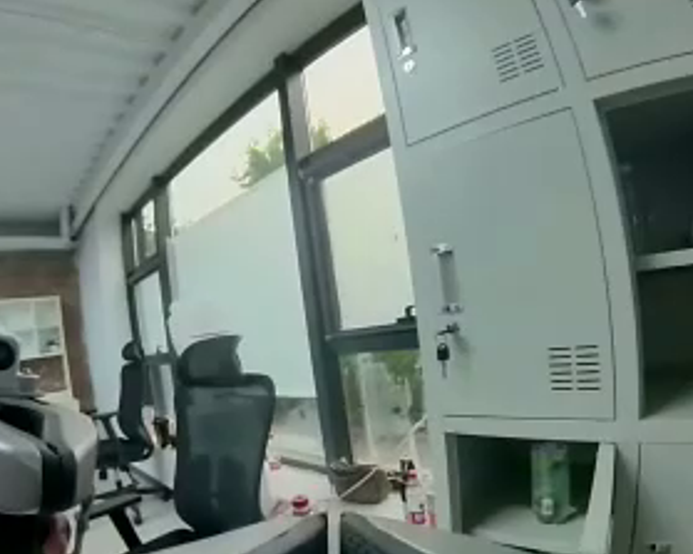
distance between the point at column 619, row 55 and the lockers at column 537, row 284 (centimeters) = 33
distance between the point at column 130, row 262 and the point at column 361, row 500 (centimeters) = 330
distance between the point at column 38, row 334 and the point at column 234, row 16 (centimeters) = 376
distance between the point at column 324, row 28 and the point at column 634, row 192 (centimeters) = 174
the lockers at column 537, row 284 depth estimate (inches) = 19
